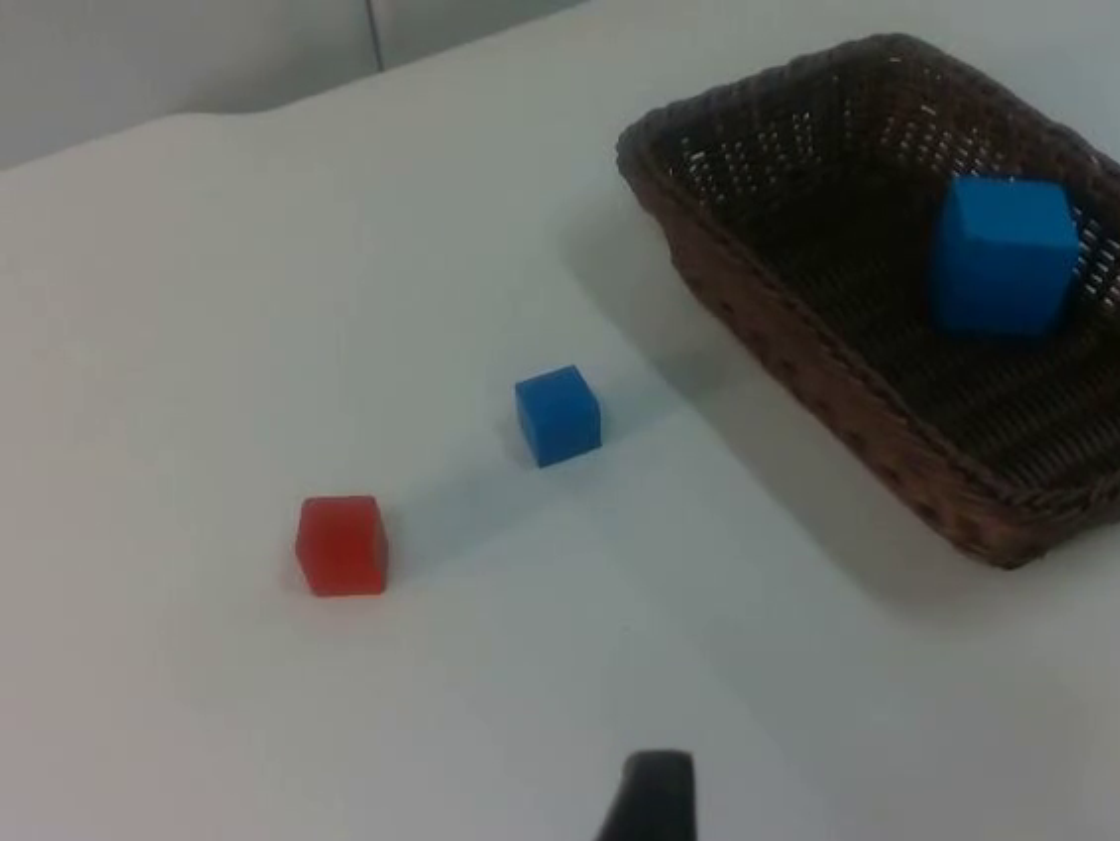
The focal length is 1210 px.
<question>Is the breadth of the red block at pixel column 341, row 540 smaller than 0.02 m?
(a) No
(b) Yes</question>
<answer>a</answer>
